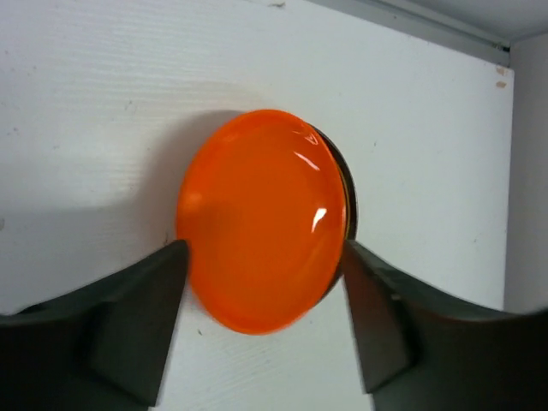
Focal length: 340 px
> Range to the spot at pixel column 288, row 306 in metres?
Around 0.255 meters
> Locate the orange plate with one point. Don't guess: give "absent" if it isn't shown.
column 262, row 218
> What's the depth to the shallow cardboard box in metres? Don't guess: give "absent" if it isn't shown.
absent
